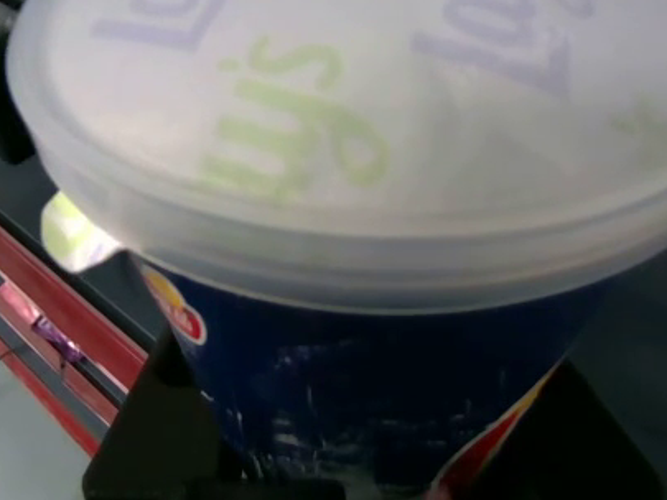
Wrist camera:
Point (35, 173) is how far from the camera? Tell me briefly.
About 45.7 cm from the camera.
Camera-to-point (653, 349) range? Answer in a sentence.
Its depth is about 34.5 cm.
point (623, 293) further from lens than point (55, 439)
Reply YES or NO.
NO
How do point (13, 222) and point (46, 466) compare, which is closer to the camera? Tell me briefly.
Point (13, 222).
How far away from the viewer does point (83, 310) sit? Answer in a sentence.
I'd say 36.6 cm.
